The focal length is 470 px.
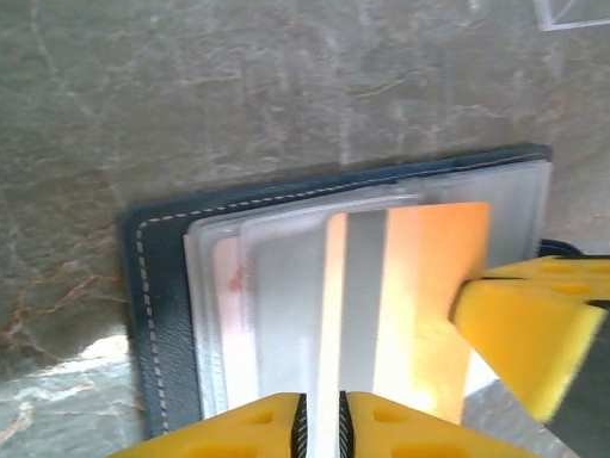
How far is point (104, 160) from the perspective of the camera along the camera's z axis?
3.54 inches

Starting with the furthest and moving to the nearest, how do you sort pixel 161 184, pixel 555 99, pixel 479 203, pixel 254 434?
pixel 555 99, pixel 479 203, pixel 161 184, pixel 254 434

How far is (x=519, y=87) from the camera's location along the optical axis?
161 millimetres

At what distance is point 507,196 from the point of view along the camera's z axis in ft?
0.550

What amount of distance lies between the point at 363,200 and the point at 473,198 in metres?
0.050

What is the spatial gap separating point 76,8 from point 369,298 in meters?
0.096

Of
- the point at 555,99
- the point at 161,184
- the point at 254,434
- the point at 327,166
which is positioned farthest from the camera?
the point at 555,99

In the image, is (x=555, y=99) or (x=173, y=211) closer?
(x=173, y=211)

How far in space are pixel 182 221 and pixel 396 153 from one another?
0.066m

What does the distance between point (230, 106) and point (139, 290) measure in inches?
1.71

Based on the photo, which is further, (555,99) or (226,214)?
(555,99)

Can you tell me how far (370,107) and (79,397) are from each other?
98mm

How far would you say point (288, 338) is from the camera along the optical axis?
0.400ft

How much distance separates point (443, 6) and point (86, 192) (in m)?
0.104

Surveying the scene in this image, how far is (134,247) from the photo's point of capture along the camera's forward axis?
0.096 m

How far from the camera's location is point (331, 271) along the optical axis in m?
0.123

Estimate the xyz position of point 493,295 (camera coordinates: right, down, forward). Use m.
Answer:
(0.055, 0.019, 0.135)

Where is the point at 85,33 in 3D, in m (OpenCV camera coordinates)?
(-0.038, -0.034, 0.082)

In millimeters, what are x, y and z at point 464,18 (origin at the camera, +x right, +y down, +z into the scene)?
(46, -61, 135)

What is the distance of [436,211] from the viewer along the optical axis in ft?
0.444

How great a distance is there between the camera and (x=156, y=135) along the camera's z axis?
0.309 ft

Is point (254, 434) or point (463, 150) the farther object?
point (463, 150)

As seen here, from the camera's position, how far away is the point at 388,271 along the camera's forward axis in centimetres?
13.3
